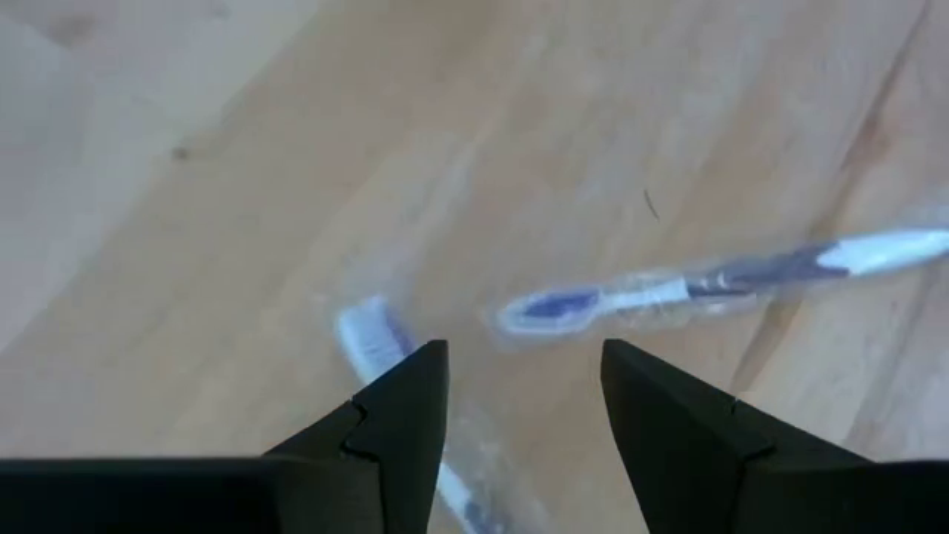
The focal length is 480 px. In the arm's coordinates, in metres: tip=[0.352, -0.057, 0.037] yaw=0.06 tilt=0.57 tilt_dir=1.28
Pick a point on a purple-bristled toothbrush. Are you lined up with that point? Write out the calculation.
Purple-bristled toothbrush: pixel (549, 313)
Going straight down, the gripper lands at: (485, 356)
Offset right in the picture ≈ 0.020 m
Offset up in the picture ≈ 0.013 m
Picture right, in the arm's axes = (cos(yaw), sin(yaw)) = (cos(0.06), sin(0.06)) = (0.998, 0.060)
Picture up, in the arm's axes = (-sin(yaw), cos(yaw)) = (-0.060, 0.998)
Move = offset right * picture right + offset up * picture up = 0.020 * (0.998, 0.060) + 0.013 * (-0.060, 0.998) = (0.019, 0.014) m
Goal = tip + move = (0.352, -0.057) + (0.019, 0.014) = (0.371, -0.043) m
Length of the move = sqrt(0.019^2 + 0.014^2) = 0.024 m
Lined up (within 0.02 m)? 0.024 >= 0.02, so no
